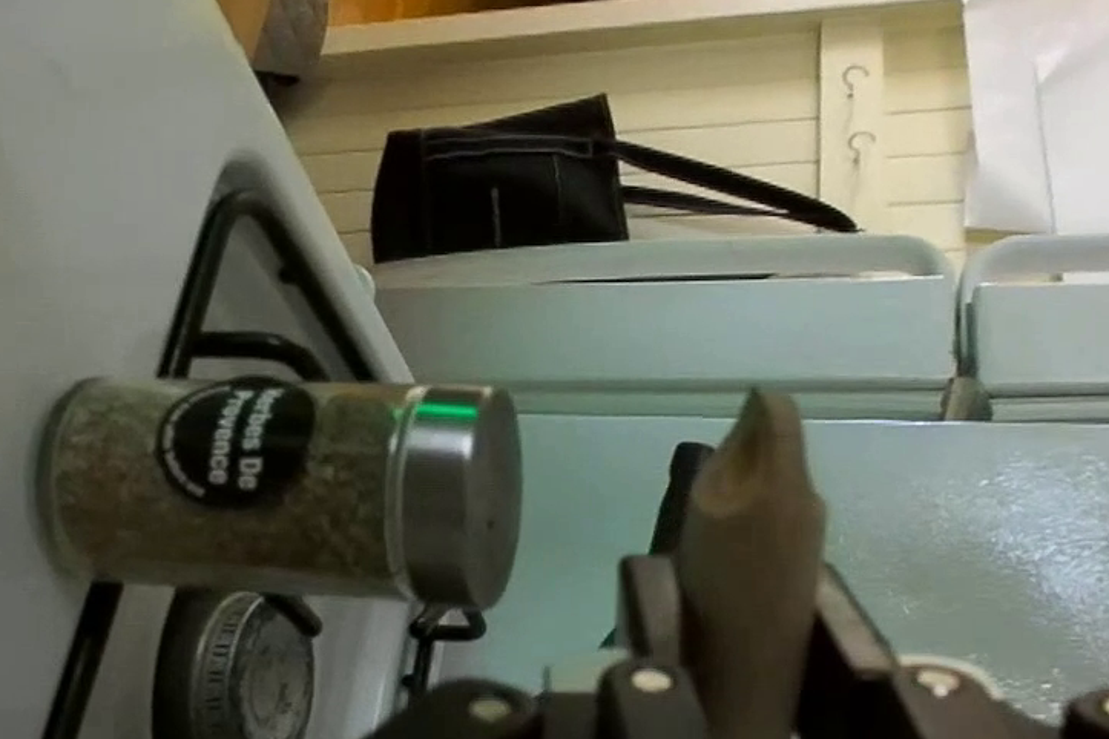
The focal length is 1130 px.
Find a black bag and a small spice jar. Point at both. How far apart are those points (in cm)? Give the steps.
Black bag: at (510, 181), depth ≈ 150.9 cm
Small spice jar: at (243, 485), depth ≈ 20.9 cm
Offset across the image ≈ 43.8 cm
Depth offset = 150.9 - 20.9 = 130.0 cm
Total distance = √(offset across the image² + depth offset²) = √(43.8² + 130.0²) = 137.2 cm
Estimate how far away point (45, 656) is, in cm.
22.8
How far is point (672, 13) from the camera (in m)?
1.672
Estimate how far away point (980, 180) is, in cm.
141.1
